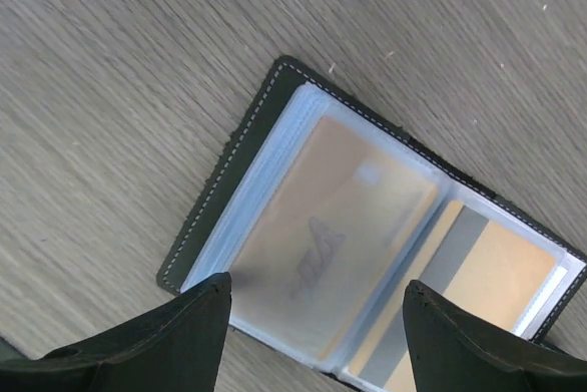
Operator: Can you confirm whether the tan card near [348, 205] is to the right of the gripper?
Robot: Yes.
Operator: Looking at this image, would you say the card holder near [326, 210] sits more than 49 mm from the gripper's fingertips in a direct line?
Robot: No.
